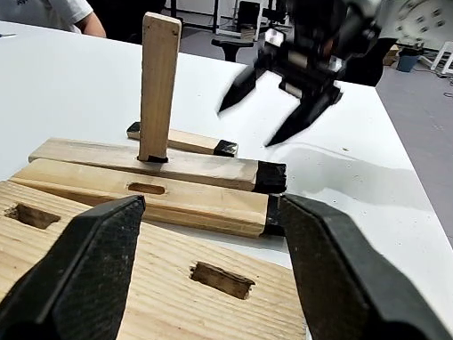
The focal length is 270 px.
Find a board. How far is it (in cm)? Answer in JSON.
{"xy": [210, 207], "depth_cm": 21.9}
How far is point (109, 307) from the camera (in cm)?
7.1
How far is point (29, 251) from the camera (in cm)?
16.9
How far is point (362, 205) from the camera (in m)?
0.27
